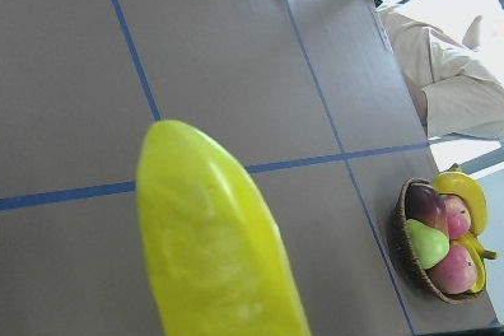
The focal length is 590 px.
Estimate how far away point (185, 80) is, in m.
0.71
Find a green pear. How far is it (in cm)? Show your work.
Position in the image: (430, 245)
Edge pixels: (419, 222), (439, 260)
Size in pixels = sqrt((439 - 419)^2 + (260 - 222)^2) = 43 px
Physical size: about 7.1 cm
Depth = focal length * physical size / size in pixels = 590 * 7.1 / 43 = 97.4 cm
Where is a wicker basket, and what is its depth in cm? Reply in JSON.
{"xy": [400, 242], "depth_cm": 98.6}
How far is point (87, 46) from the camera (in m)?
0.61
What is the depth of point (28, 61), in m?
0.55
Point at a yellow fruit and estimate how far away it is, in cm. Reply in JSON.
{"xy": [222, 283], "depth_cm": 15.1}
